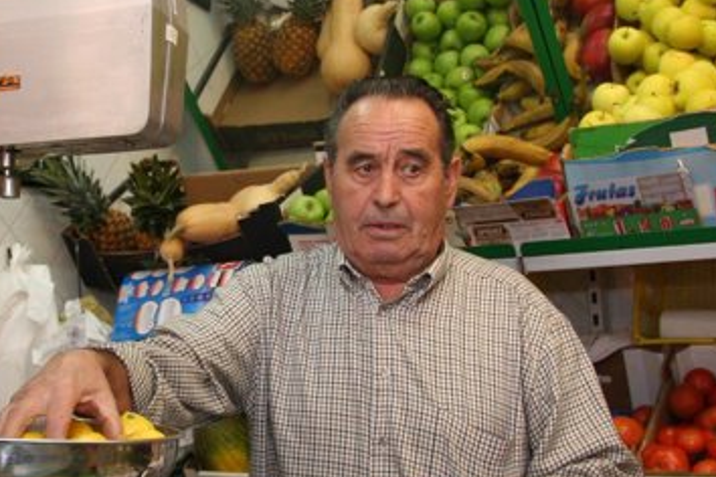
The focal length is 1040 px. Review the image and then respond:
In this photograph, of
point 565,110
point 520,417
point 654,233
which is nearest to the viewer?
point 520,417

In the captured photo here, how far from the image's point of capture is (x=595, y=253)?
2899 millimetres

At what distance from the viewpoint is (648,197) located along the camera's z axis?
2811 mm

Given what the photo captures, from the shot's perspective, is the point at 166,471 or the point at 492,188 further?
the point at 492,188

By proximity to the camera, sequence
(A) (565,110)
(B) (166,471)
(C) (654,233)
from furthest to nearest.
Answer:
(A) (565,110) → (C) (654,233) → (B) (166,471)

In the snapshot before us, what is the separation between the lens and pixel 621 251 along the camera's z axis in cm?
286

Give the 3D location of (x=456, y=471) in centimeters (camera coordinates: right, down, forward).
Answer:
(19, 46, 210)

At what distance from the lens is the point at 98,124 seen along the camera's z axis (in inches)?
53.5

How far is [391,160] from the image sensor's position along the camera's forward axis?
222 cm

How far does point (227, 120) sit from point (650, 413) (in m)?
1.91

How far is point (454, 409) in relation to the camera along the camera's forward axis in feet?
6.98

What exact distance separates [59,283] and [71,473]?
2.92 metres

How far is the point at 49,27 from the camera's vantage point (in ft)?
4.44

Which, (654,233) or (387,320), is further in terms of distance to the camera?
(654,233)

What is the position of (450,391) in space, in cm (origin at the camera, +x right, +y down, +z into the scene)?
(18, 31, 214)

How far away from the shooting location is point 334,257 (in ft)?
7.82

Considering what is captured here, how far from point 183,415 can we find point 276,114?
2.03 m

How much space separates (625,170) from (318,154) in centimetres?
123

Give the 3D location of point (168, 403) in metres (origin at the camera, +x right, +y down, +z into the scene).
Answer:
(-0.39, 0.34, 2.12)

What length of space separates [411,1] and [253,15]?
2.09 ft

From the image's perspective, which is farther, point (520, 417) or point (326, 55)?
point (326, 55)

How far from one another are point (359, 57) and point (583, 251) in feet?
3.93

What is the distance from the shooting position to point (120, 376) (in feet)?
6.30
